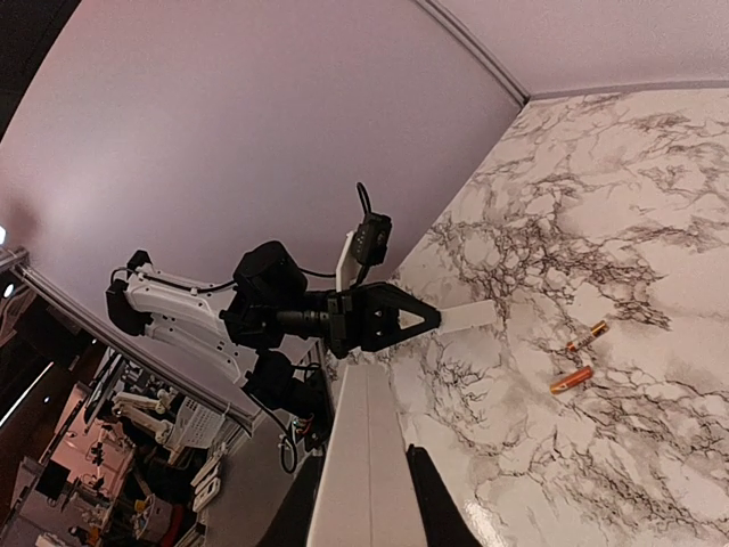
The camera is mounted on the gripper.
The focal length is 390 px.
<question>depth from camera for point 301,262
(in cm) Tell me briefly.</question>
<answer>Estimated at 83.1 cm.</answer>
<question>In this picture, how far from the camera is point 541,145? (in cm) Tell me briefly.</question>
<answer>Close to 59.4 cm.</answer>
<question>Can you tell me whether point 595,34 or point 664,165 is closer to the camera? Tell me briefly.</question>
<answer>That would be point 664,165.</answer>
<question>Depth reading at point 432,408? (in cm) Tell me briefly.</question>
<answer>Depth: 45.6 cm.</answer>
<question>what is distance of point 375,60 to the camera
(in cm) Tell me briefly.</question>
<answer>Its depth is about 73.9 cm.</answer>
<question>distance from point 664,165 to point 541,145? (in cm) Tell me briefly.</question>
<answer>Close to 27.1 cm.</answer>
